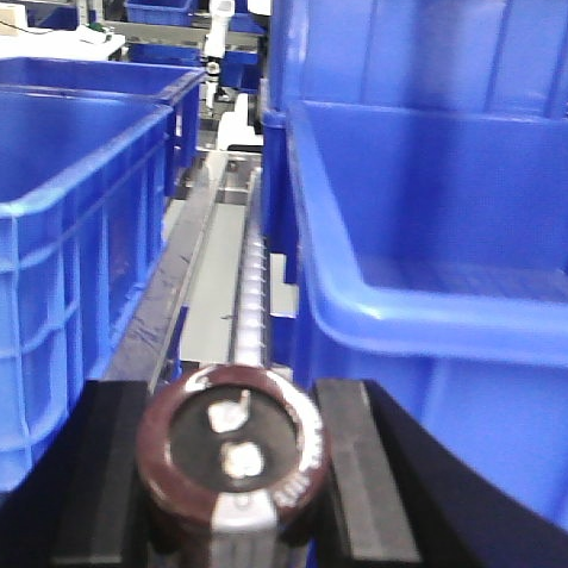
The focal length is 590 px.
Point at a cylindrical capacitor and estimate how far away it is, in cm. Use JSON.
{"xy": [232, 448], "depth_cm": 8.3}
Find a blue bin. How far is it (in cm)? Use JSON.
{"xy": [5, 211], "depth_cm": 26.4}
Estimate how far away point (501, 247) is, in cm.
64.3
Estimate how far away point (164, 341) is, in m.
0.46
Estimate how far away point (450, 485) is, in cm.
7.7
